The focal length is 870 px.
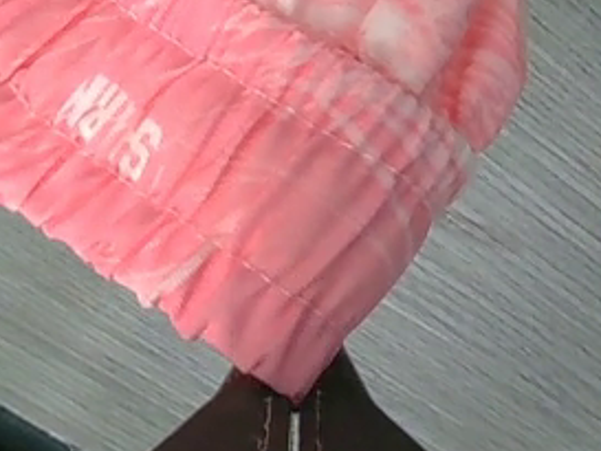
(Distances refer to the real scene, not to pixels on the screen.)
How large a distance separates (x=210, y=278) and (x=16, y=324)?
0.18m

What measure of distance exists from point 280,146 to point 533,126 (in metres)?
0.13

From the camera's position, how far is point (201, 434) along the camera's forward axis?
0.09m

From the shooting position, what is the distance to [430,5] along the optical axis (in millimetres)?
134

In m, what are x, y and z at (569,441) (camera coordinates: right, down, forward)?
(0.090, 0.072, 0.286)

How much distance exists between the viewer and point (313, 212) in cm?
12.0

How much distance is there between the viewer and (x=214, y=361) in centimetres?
28.3

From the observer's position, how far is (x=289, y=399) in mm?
106

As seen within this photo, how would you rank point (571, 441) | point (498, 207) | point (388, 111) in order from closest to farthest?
point (388, 111)
point (498, 207)
point (571, 441)

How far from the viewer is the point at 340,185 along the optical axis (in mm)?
122

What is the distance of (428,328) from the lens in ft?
0.89

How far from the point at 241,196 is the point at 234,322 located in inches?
0.70

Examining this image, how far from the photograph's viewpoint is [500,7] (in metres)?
0.14

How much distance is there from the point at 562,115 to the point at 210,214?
0.14 metres

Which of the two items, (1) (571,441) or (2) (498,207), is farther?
(1) (571,441)

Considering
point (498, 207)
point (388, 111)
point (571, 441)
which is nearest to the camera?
point (388, 111)

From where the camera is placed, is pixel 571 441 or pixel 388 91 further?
pixel 571 441

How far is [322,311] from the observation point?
0.12 m

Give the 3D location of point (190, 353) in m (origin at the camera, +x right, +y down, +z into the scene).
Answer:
(-0.036, 0.042, 0.281)

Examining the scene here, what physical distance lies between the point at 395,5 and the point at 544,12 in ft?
0.35

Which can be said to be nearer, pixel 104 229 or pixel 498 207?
pixel 104 229

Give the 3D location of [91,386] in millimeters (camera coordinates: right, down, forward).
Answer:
(-70, 54, 290)
